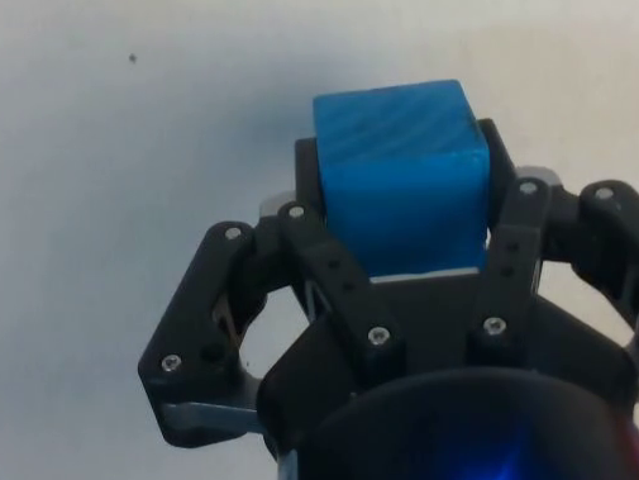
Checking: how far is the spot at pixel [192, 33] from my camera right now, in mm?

About 320 mm

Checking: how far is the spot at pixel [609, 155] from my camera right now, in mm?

About 364 mm

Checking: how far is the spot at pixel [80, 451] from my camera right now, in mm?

About 468 mm

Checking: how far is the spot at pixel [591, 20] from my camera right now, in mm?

About 327 mm

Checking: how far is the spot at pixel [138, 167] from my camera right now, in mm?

About 354 mm

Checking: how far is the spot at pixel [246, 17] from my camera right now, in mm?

About 317 mm

